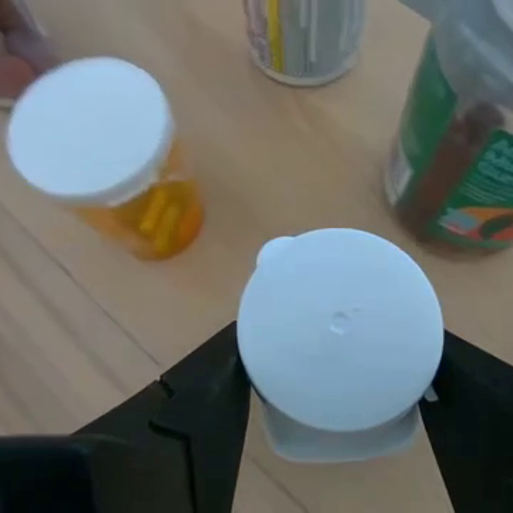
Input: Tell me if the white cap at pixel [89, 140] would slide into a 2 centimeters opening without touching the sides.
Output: No.
